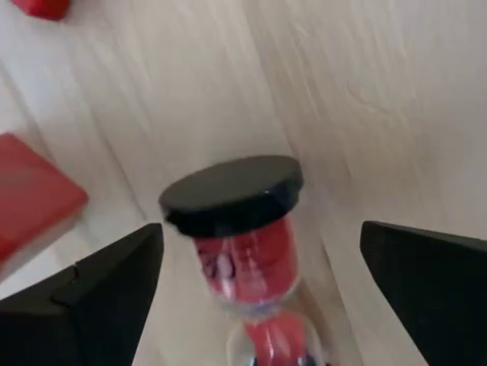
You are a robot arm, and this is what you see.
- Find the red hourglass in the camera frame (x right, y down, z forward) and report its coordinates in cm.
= (0.1, 1.8, 9.9)
